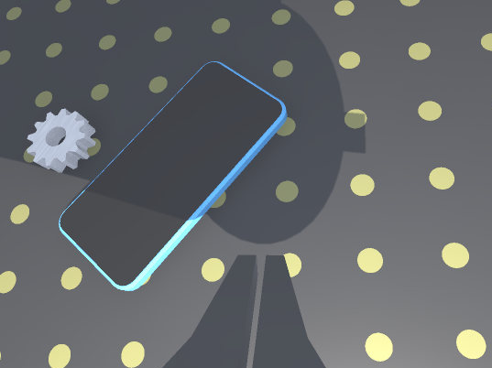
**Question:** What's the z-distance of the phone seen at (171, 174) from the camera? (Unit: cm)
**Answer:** Along the camera's viewing axis, the phone seen at (171, 174) is 21.1 cm out.

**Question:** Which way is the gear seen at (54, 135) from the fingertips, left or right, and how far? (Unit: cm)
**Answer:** In the left-right direction, the gear seen at (54, 135) is displaced from the claw by 15.1 cm to the left.

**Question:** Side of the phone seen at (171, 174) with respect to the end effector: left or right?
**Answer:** With the gripper as reference, the phone seen at (171, 174) sits to the left.

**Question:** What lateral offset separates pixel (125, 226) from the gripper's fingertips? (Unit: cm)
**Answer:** The lateral shift required before the jaws line up with pixel (125, 226) is 8.8 cm to the left.

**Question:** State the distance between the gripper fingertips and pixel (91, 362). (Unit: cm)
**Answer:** The gap from the gripper tips to pixel (91, 362) is around 14.1 cm.

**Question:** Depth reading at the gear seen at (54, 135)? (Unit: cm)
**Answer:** The z-distance from the camera to the gear seen at (54, 135) is 23.5 cm.

